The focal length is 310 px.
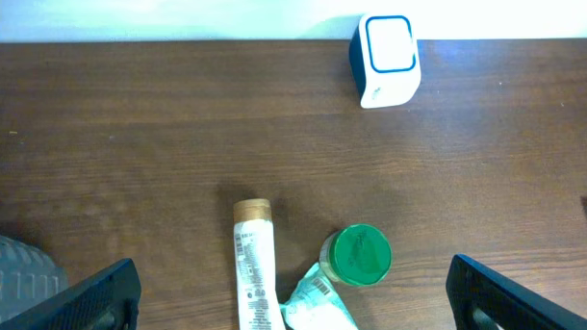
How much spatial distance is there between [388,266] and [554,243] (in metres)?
0.31

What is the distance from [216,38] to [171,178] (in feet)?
0.81

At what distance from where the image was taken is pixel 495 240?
45.6 cm

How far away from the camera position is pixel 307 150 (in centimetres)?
47.0

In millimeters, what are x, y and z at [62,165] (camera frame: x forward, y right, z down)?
(419, -311, 1)

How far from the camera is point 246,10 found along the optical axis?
0.47m

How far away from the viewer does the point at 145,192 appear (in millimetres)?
420

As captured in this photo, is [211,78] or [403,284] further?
[211,78]

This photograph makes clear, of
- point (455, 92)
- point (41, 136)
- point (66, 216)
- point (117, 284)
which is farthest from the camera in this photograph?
point (455, 92)

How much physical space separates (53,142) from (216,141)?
22.1cm

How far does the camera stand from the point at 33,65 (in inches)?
18.26

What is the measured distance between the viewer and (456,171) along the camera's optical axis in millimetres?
488

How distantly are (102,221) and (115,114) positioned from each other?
15.7 cm

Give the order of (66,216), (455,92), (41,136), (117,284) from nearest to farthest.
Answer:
1. (117,284)
2. (66,216)
3. (41,136)
4. (455,92)

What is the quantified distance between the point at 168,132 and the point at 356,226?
29.5cm

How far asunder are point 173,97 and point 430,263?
445 mm

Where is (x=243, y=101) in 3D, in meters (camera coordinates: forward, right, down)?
(0.485, -0.077, -0.099)

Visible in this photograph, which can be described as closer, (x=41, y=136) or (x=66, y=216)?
(x=66, y=216)

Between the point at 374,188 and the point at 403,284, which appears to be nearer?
the point at 403,284

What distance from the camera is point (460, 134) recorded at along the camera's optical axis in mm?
513

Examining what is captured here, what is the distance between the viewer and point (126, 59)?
48.6 cm

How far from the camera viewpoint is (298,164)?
0.46 meters

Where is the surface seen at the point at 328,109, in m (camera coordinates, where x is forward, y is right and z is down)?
(0.498, 0.056, -0.089)
